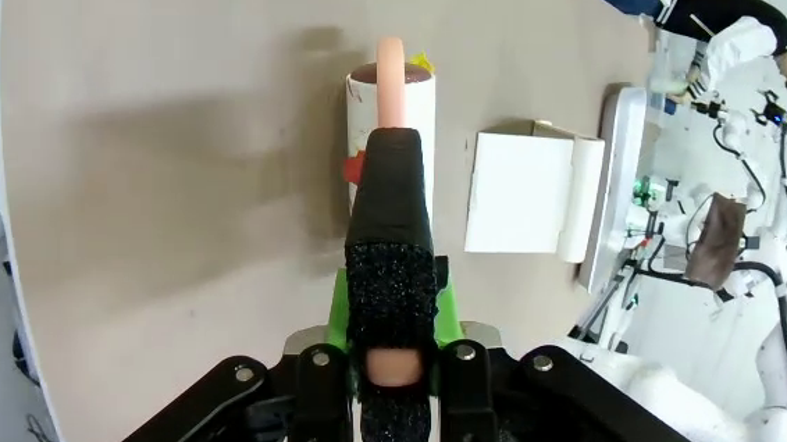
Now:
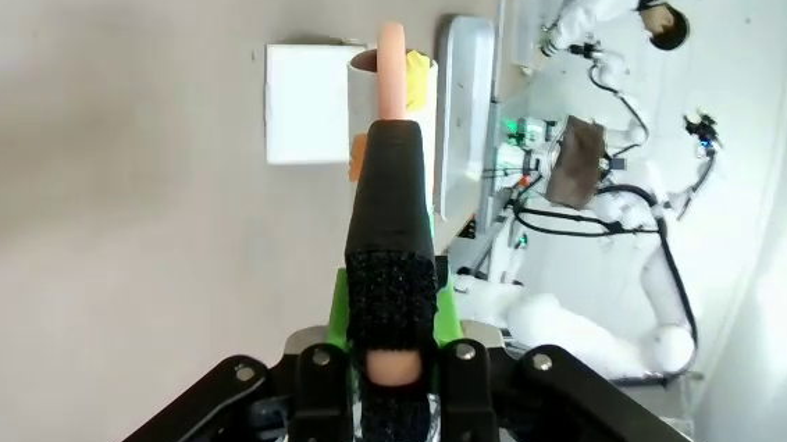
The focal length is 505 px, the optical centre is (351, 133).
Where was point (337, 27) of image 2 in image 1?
[531, 110]
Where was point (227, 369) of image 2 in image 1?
on the gripper
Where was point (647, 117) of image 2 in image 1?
[765, 181]
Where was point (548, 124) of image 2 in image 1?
[670, 183]
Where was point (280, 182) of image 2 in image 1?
[469, 267]
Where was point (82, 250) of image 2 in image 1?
hidden
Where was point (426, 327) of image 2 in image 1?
on the gripper
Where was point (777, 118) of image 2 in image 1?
out of view
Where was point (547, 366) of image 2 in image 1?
on the gripper
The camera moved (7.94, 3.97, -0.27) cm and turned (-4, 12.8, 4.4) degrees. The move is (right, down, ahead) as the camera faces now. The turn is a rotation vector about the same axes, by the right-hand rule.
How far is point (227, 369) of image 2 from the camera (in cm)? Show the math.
Same point in image 1: it moves with the camera, so can't triangulate
Depth ≈ 9.2 cm
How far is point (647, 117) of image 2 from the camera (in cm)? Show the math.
Same point in image 1: (765, 181)
Lens distortion: too large to triangulate
Depth ≈ 332.2 cm
